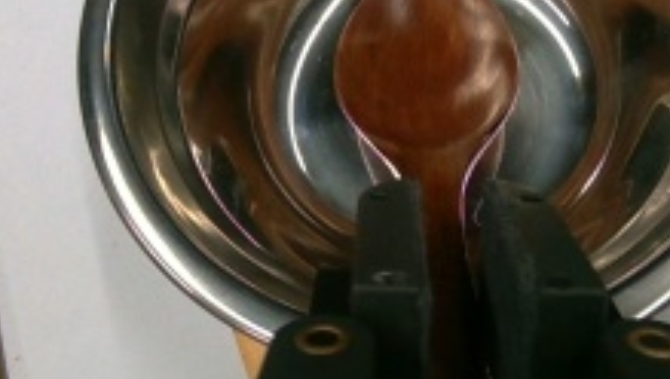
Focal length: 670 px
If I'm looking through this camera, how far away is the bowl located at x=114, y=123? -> 12.8cm
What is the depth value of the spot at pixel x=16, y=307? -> 17.5cm
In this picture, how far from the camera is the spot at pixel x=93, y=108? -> 12.8cm
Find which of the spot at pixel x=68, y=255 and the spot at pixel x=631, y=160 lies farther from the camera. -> the spot at pixel x=68, y=255
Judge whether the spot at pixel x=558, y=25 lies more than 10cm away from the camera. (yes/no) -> yes
